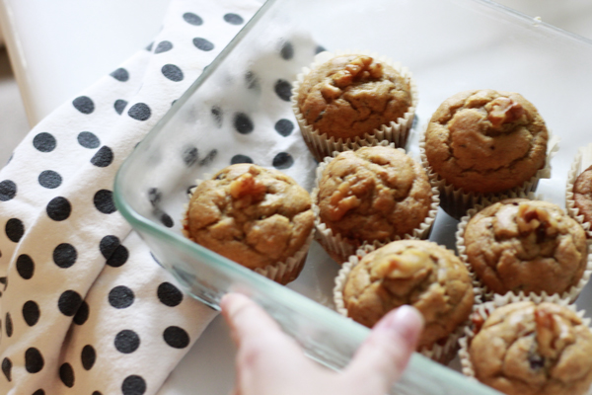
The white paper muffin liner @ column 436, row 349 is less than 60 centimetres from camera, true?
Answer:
Yes.
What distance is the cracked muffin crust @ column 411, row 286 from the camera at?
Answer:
40.5 centimetres.
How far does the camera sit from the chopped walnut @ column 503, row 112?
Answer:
46.1 centimetres.
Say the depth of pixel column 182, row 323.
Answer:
45.3 centimetres.
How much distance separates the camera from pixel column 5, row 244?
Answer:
48.6 centimetres.
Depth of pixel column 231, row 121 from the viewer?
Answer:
51.4 centimetres.
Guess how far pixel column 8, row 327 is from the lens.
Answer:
47.0 centimetres.
